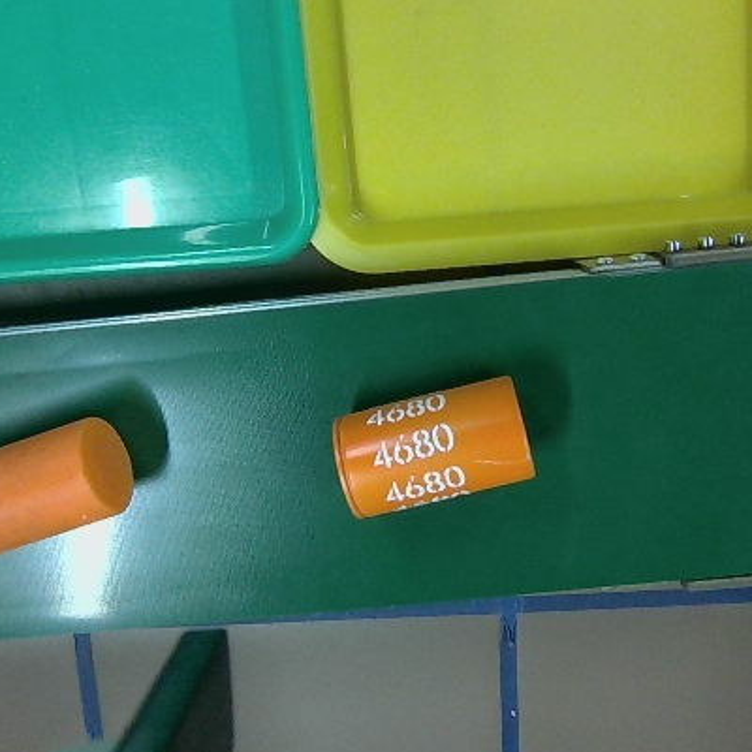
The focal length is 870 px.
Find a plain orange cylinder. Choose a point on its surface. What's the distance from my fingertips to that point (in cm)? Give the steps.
Where the fingertips would meet: pixel (490, 649), depth ≈ 16.0 cm
Plain orange cylinder: pixel (31, 489), depth ≈ 37.9 cm
Forward = object depth - fingertip depth = 37.9 - 16.0 = 21.9 cm
Right of the fingertips ≈ -18.6 cm
Down from the fingertips ≈ 1.3 cm
Total distance = sqrt(forward^2 + right^2 + down^2) = sqrt(21.9^2 + (-18.6)^2 + 1.3^2) = 28.8 cm
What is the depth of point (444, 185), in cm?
44.8
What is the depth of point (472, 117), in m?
0.441
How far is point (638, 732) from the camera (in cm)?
50.4
